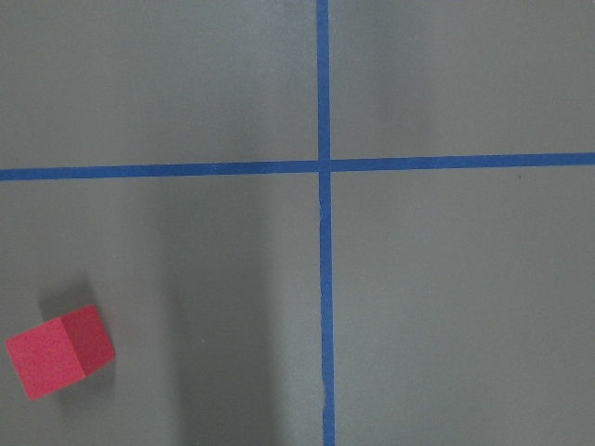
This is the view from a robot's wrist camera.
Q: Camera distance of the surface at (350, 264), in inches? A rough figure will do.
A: approx. 14 in
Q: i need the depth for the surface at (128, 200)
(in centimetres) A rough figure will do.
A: approx. 37 cm
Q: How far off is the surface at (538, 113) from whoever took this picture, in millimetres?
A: approx. 352 mm
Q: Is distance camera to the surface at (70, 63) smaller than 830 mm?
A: yes
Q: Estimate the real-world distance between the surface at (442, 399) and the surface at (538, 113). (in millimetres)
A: approx. 251 mm
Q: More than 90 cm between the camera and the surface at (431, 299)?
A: no
